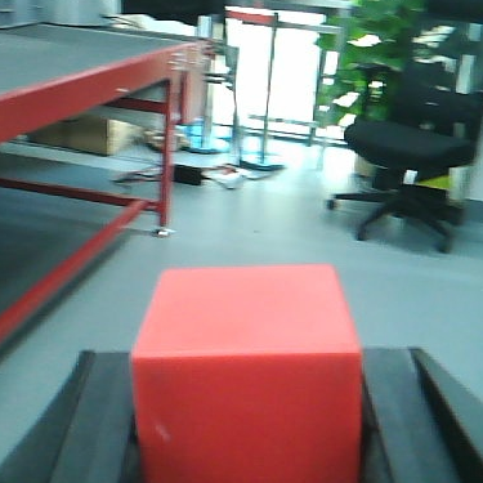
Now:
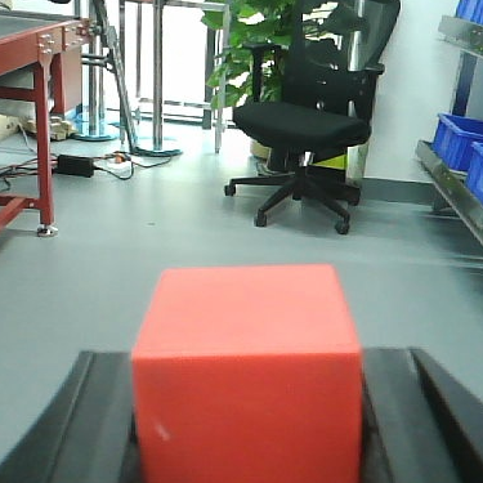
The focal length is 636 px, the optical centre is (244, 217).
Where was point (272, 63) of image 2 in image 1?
[382, 84]
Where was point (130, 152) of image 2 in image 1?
[239, 165]
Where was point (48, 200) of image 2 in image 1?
[166, 204]
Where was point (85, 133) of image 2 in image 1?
[196, 145]
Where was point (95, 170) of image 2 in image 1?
[205, 180]
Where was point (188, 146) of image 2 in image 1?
[293, 161]
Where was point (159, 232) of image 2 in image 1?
[263, 246]
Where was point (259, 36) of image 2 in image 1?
[372, 58]
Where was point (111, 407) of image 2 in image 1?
on the gripper
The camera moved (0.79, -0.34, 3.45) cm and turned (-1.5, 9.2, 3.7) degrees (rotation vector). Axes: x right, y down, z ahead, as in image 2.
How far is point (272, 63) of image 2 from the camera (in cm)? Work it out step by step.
In image 1: (382, 84)
Lens distortion: small
Corrected for the turn = (382, 84) rotated by (1.5, -9.2, -3.7) degrees = (269, 64)
Parallax in x = 269 - 272 = -3 px, too small to triangulate
Estimated depth ≈ 337.6 cm
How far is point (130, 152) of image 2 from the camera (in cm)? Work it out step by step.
In image 1: (239, 165)
Lens distortion: small
Corrected for the turn = (239, 165) rotated by (1.5, -9.2, -3.7) degrees = (132, 151)
Parallax in x = 132 - 130 = 2 px, too small to triangulate
Estimated depth ≈ 366.8 cm
